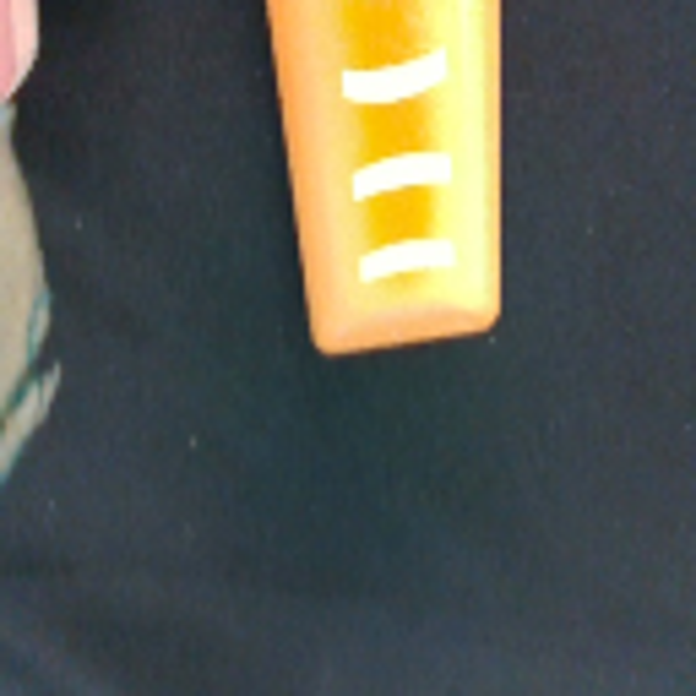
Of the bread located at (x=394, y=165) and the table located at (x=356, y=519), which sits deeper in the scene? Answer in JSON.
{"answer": "table"}
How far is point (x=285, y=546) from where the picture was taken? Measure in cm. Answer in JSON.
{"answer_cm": 22.9}
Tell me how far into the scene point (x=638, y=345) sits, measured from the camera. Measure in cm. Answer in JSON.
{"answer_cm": 20.0}
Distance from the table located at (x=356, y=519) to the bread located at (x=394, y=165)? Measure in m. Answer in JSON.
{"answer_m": 0.106}
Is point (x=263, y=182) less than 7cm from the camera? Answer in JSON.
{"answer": false}
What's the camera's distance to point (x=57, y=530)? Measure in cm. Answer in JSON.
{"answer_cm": 22.4}
